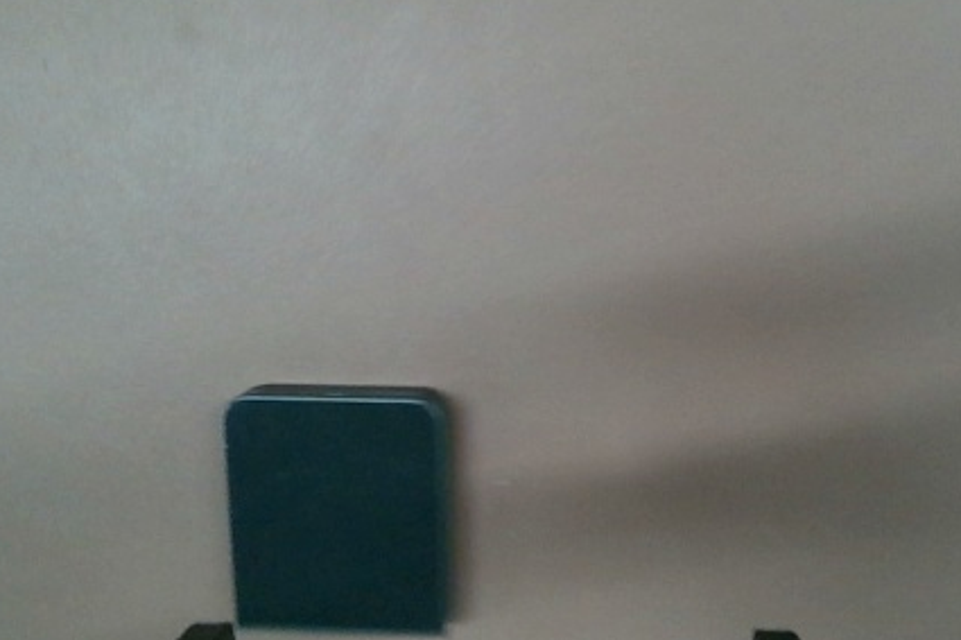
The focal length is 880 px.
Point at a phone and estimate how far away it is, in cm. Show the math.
Pixel: (340, 507)
Edges: (341, 387), (341, 632)
Size in pixels = 632 − 387 = 245 px
True size ≈ 8.2 cm
Depth = focal length × true size ÷ size in pixels = 880 × 8.2 ÷ 245 = 29.5 cm
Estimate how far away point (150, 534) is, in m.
0.301
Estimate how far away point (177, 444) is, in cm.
29.6
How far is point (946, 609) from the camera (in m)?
0.296
